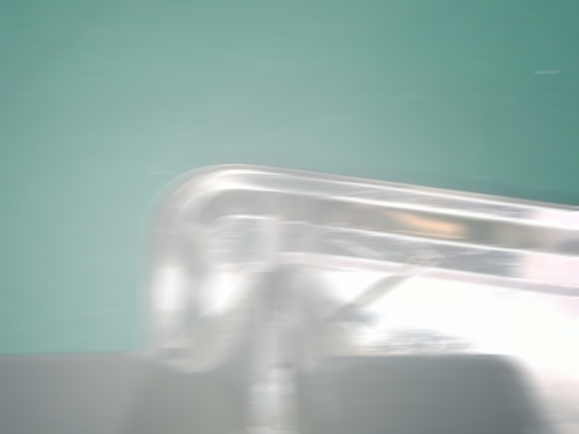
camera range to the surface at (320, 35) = 13.3 cm.
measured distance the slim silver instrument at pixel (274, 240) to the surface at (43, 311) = 11.2 cm.
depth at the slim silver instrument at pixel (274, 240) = 14.7 cm.
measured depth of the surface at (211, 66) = 13.7 cm.
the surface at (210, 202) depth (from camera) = 14.5 cm.
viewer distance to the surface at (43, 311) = 15.9 cm.
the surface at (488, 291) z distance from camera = 14.9 cm.
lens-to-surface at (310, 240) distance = 14.6 cm.
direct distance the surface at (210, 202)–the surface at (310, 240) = 4.4 cm.
